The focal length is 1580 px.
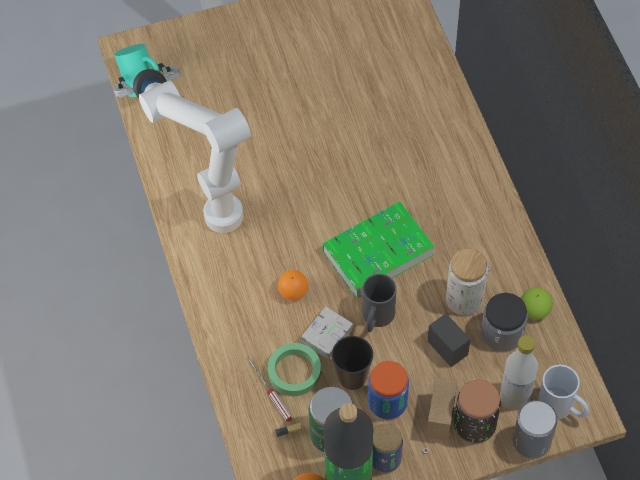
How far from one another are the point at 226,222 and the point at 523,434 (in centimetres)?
75.6

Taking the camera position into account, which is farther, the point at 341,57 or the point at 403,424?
the point at 341,57

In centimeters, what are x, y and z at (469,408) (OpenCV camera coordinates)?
(27.6, 31.1, 292.2)

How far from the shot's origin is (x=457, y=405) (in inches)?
116.01

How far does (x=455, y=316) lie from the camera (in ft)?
10.352

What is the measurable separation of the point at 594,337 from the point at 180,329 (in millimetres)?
1061

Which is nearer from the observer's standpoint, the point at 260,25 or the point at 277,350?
the point at 277,350

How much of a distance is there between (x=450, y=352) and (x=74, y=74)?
1766 mm

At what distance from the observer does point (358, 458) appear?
110.09 inches

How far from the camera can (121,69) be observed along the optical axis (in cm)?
336.9

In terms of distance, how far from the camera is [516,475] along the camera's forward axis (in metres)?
3.776

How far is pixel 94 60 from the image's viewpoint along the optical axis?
4.415 metres

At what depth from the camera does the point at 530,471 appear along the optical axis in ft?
12.403

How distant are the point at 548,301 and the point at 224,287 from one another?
0.648m

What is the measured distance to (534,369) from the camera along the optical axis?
2.929m

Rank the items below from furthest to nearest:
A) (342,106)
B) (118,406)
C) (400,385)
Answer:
(118,406)
(342,106)
(400,385)

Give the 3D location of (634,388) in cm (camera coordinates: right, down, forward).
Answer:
(66.8, 31.6, 336.8)
